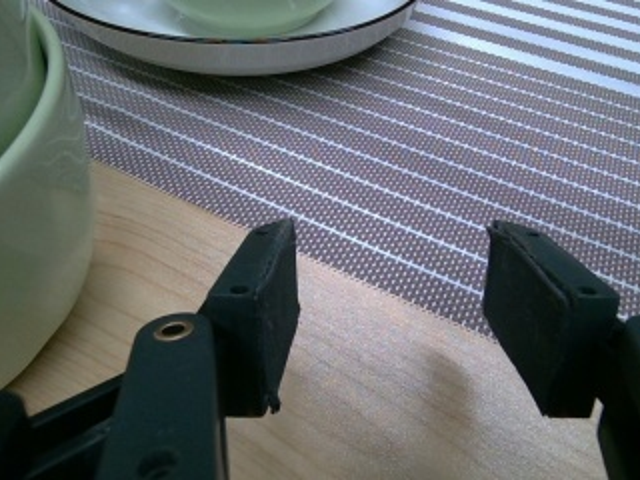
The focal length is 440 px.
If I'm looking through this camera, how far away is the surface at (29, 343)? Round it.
0.10 m.
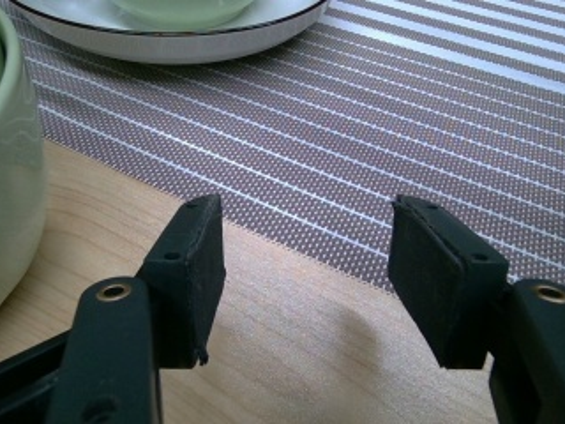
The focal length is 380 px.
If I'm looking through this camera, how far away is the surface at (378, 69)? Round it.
0.20 m.
